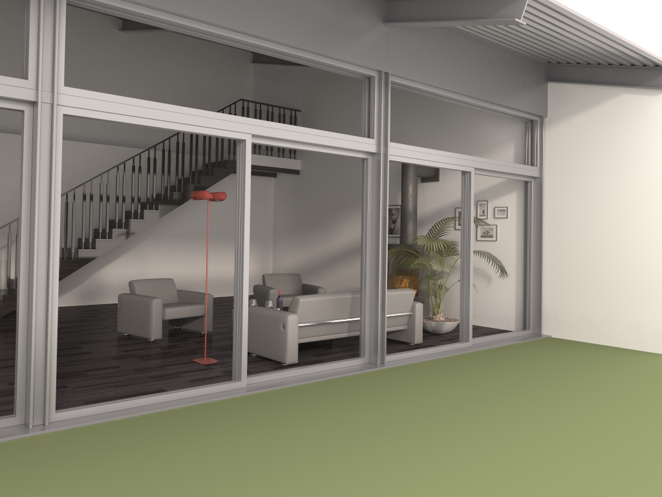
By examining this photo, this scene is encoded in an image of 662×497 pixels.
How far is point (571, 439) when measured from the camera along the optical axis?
387 centimetres

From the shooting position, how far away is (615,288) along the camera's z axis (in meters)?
7.30

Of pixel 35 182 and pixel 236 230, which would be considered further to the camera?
pixel 236 230

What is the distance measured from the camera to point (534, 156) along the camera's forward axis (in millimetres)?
8053

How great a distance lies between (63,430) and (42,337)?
0.64 m

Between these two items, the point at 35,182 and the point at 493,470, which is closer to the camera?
the point at 493,470

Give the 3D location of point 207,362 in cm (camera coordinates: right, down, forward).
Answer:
(-128, 141, 594)

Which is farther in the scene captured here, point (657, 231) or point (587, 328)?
point (587, 328)

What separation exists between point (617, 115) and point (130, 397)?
6.57 m

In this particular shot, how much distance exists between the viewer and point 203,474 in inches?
126

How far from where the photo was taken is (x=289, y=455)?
3.49 meters

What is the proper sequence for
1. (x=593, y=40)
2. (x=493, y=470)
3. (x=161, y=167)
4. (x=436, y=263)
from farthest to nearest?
(x=161, y=167), (x=436, y=263), (x=593, y=40), (x=493, y=470)

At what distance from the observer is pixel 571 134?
25.6ft

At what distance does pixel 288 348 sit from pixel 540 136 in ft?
15.6

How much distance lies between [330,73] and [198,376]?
7976 millimetres

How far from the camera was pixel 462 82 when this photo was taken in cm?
683

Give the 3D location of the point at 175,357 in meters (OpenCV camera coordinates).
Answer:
(-1.69, 1.42, 6.21)

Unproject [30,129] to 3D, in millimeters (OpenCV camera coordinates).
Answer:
(-2072, -670, 3952)

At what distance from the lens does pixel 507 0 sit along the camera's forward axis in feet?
16.1

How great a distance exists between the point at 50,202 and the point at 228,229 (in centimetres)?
857

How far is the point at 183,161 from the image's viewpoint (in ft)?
35.3

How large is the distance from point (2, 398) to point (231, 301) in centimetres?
695

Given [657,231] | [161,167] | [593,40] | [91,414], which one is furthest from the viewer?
[161,167]
